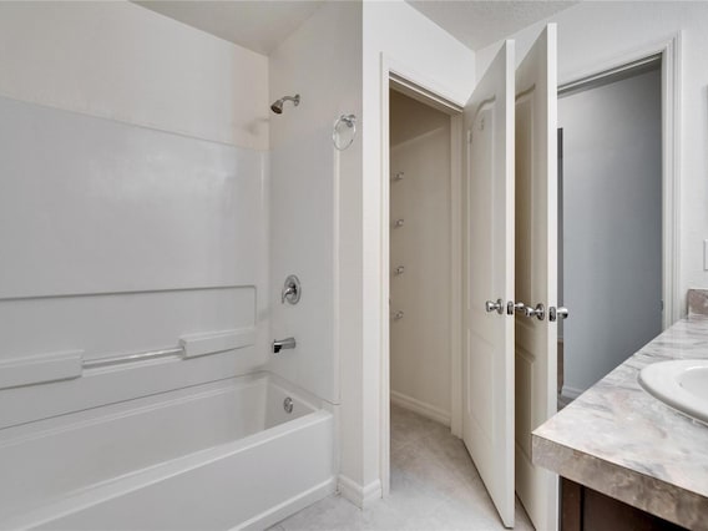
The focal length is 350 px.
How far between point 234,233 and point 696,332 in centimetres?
202

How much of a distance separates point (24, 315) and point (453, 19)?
246 centimetres

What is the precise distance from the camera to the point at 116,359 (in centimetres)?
167

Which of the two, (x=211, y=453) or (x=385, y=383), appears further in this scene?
(x=385, y=383)

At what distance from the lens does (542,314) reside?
1.32 m

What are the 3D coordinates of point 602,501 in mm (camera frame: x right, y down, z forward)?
(342, 325, 484)

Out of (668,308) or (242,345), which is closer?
(668,308)

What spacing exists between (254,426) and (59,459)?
879 millimetres

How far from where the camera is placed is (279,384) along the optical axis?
2.03m

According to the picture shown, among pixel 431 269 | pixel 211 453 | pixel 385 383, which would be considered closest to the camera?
pixel 211 453

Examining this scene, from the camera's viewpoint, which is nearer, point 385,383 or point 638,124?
point 385,383

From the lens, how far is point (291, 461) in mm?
1496

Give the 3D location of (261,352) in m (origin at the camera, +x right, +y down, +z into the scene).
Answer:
(-0.56, 0.52, 2.13)

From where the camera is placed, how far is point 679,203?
4.85 feet

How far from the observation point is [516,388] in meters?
1.67

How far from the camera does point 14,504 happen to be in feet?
4.53

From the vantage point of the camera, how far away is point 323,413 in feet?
5.47

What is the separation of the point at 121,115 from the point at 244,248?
0.88 metres

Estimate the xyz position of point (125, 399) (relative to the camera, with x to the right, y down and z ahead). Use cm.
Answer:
(-110, 64, 169)

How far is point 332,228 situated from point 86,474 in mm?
1527

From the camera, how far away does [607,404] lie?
0.57 metres

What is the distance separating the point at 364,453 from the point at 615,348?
2032 mm

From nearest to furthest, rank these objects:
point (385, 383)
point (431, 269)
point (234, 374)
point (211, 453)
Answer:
point (211, 453), point (385, 383), point (234, 374), point (431, 269)
